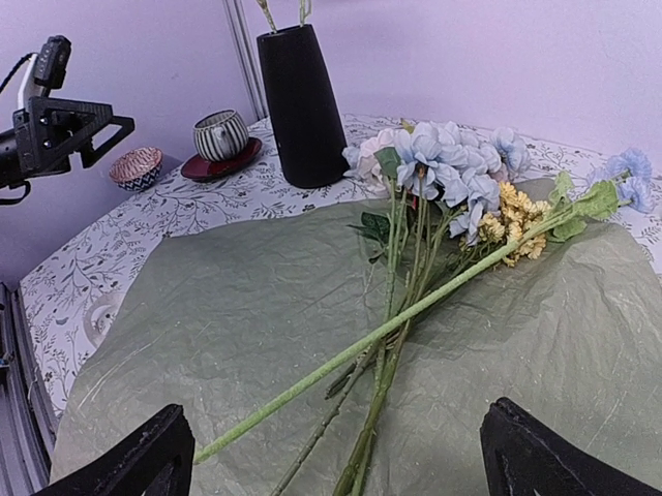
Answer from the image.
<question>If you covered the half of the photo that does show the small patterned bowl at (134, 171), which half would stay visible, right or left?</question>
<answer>Right.</answer>
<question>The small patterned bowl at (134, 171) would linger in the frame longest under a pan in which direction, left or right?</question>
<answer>Left.</answer>
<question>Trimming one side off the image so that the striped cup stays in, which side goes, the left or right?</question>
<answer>Right.</answer>
